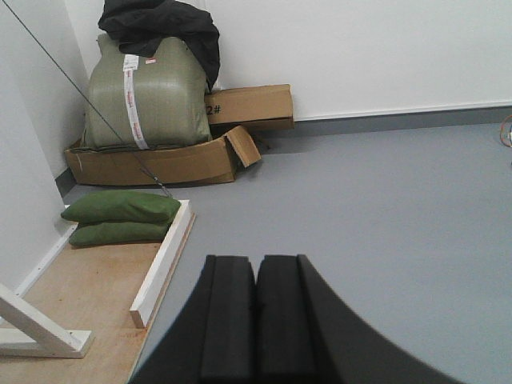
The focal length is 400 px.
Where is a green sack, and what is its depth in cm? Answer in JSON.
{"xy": [106, 206], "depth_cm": 162.5}
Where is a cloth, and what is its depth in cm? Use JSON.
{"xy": [138, 23], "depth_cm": 195.7}
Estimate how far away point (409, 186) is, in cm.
182.7
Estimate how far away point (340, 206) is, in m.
1.747
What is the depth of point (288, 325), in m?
0.104
